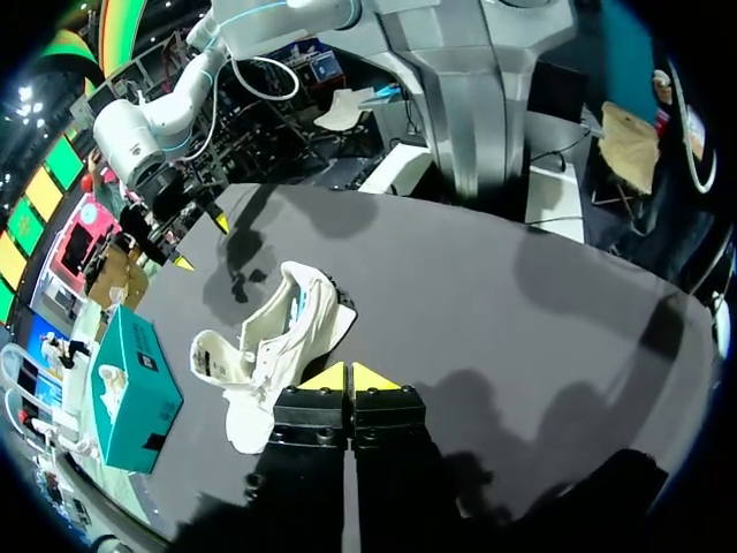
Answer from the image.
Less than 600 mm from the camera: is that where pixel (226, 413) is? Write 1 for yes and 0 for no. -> 1
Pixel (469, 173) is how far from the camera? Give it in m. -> 0.631 m
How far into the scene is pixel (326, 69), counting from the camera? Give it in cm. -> 330.9 cm
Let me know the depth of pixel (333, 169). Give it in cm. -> 215.1 cm
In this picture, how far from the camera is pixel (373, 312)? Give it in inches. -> 14.1 in
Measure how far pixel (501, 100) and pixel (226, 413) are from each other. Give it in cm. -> 91.8 cm
